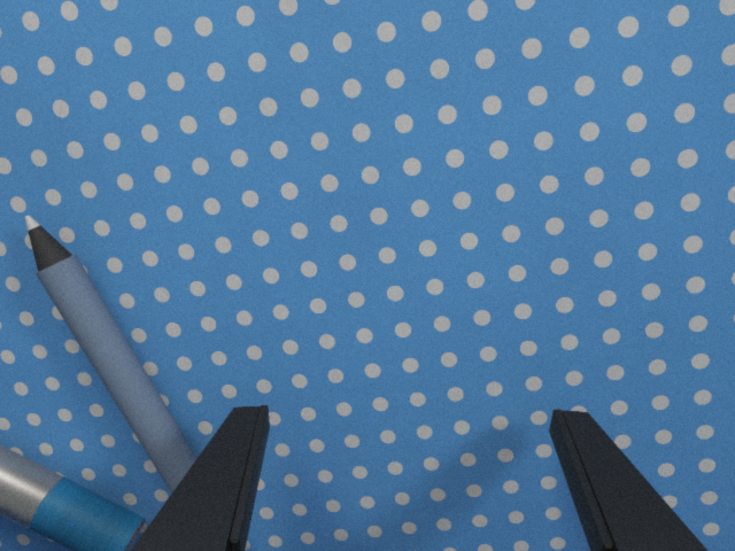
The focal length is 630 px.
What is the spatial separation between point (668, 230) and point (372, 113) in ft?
0.221

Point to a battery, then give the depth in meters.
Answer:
[63,507], 0.159 meters

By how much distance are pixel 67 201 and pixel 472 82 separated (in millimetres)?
95

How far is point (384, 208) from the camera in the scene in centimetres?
13.8

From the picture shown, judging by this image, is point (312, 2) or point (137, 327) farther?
point (137, 327)

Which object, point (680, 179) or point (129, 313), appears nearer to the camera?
point (680, 179)

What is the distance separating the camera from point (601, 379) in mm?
145

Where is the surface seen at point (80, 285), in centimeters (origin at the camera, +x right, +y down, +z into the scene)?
(-6.6, 0.2, 14.4)

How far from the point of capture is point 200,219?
143mm

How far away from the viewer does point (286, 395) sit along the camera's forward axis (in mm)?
155

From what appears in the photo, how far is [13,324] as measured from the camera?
157mm

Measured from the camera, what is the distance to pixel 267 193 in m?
0.140

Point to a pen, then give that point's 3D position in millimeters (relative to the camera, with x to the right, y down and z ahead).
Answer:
[110, 355], at (-60, 19, 147)

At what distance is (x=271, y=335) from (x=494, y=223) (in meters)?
0.059

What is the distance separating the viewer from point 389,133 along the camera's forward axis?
0.133 meters

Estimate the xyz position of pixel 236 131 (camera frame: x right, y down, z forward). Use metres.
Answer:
(-0.029, -0.031, 0.136)

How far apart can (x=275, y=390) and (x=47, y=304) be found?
6.0 cm

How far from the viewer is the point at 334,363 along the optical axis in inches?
5.95
